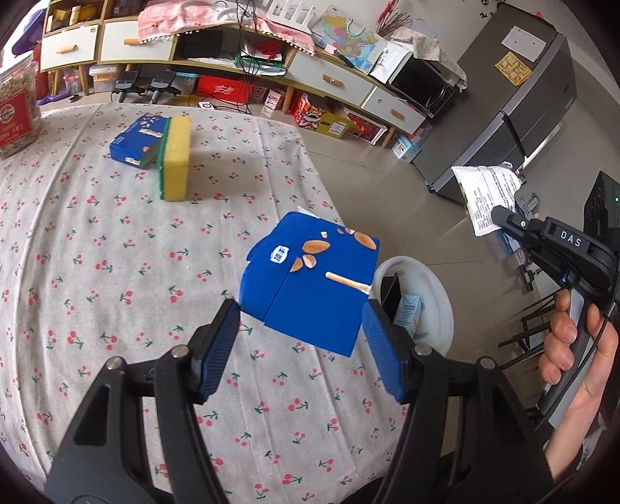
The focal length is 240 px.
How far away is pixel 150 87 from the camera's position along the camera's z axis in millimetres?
705

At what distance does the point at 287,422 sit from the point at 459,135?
5.595ft

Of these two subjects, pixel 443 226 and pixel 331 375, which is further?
pixel 443 226

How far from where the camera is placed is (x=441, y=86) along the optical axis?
99.9cm

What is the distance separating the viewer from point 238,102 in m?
1.021

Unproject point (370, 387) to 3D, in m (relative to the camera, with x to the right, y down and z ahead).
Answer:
(0.074, 0.150, 0.210)

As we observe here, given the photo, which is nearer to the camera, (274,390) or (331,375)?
(274,390)

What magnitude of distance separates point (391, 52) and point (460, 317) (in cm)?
140.9

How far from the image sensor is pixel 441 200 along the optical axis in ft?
4.972

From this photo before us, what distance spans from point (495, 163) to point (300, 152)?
66.92 inches

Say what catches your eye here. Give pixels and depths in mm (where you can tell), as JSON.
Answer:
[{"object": "flattened blue carton", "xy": [310, 277], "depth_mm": 129}, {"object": "cherry-print tablecloth", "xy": [116, 271], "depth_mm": 167}, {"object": "jar", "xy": [15, 112]}, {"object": "grey fridge", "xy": [511, 89]}, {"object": "small blue box", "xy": [133, 143], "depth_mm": 217}, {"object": "white trash bin", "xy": [438, 287], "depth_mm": 374}]

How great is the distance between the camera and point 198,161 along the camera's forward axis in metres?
0.276

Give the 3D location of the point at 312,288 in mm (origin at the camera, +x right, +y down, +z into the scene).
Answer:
(7, 23, 126)

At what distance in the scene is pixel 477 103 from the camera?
1.013 meters

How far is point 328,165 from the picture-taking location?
3.342ft

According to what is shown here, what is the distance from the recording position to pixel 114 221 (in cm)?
18.8

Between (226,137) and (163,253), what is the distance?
214mm

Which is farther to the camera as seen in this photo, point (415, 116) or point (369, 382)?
point (415, 116)
